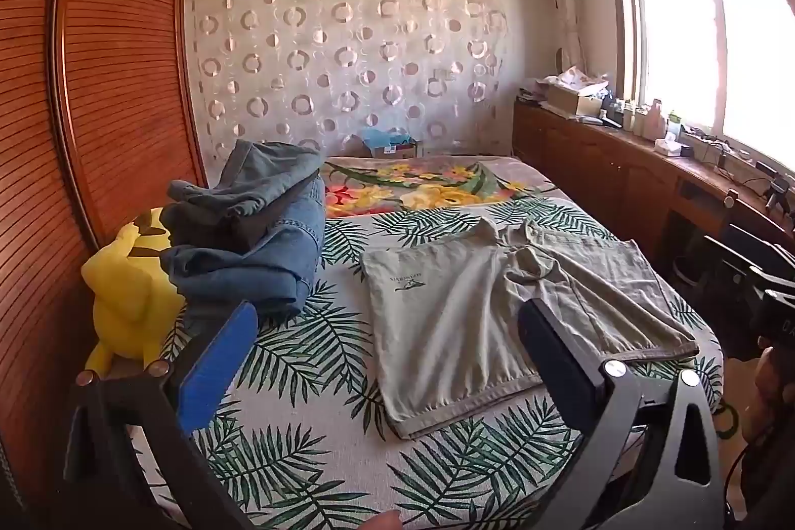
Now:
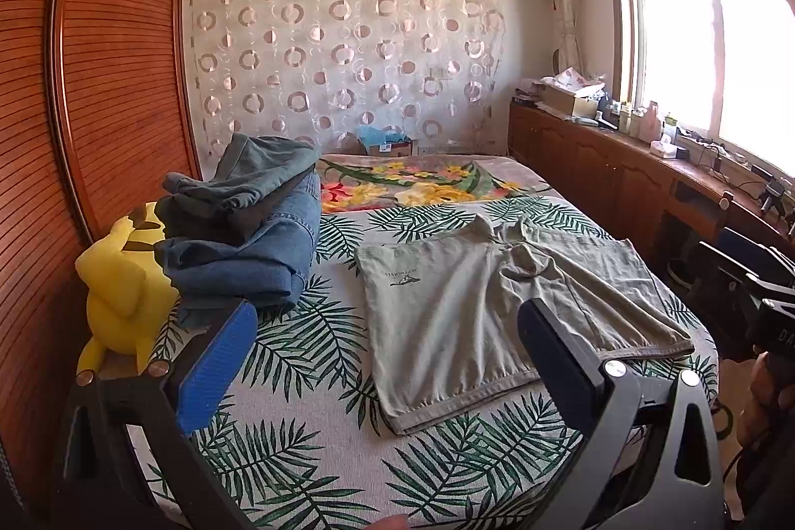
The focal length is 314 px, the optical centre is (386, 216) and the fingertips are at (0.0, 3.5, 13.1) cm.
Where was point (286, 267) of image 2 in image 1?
[291, 274]
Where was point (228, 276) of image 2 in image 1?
[233, 283]
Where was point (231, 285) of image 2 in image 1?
[236, 293]
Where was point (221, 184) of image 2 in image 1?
[225, 191]
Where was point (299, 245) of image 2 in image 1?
[304, 252]
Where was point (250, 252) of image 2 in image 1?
[254, 260]
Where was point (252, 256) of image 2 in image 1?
[257, 263]
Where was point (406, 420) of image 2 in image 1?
[411, 425]
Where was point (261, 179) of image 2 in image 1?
[266, 186]
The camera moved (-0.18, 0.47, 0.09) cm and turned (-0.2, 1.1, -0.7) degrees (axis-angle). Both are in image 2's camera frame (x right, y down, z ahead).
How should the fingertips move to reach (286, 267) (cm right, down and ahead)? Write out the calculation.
Match in image 1: (291, 274)
Lens distortion: small
Without the rotation = (291, 274) rotated by (0.2, -1.1, 0.7) degrees = (284, 272)
Parallax in y = 272 - 267 = 5 px, too small to triangulate
Estimated depth ≈ 28.6 cm
Right of the camera ≈ -9.5 cm
Down from the camera ≈ 4.8 cm
From the fingertips = (right, down, depth) - fingertips = (-9.5, 4.8, 28.6) - (0.0, 3.5, 13.1) = (-9.5, 1.3, 15.5) cm
Is that point where the fingertips would close? no
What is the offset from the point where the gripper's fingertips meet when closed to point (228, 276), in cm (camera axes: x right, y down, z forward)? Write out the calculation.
Match in image 1: (233, 283)
Lens distortion: too large to triangulate
Estimated depth ≈ 25.9 cm
Right of the camera ≈ -14.6 cm
Down from the camera ≈ 5.5 cm
From the fingertips = (right, down, depth) - fingertips = (-14.6, 5.5, 25.9) - (0.0, 3.5, 13.1) = (-14.6, 2.0, 12.8) cm
Is that point where the fingertips would close? no
